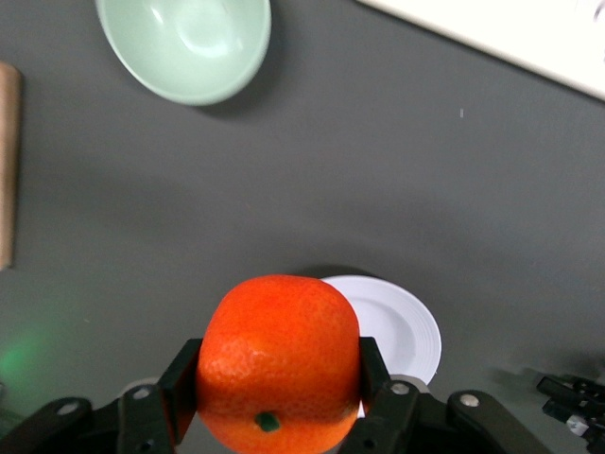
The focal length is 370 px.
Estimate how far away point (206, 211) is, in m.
0.41
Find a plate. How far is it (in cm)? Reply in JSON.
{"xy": [391, 316], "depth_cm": 43.4}
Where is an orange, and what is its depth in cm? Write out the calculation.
Position in the image: (278, 374)
Endpoints: (198, 364), (358, 364)
Apparent size = 358 - 198 = 160 px
Real size ≈ 5.9 cm
Depth = focal length * real size / apparent size = 370 * 5.9 / 160 = 13.6 cm
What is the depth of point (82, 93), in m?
0.37
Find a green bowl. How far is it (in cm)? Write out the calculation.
Position in the image: (194, 51)
Endpoints: (115, 52), (266, 52)
Apparent size = 266 - 115 = 151 px
Real size ≈ 12.6 cm
Depth = focal length * real size / apparent size = 370 * 12.6 / 151 = 30.9 cm
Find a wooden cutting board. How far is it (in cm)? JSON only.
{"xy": [7, 139], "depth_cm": 37.7}
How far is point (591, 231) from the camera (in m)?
0.40
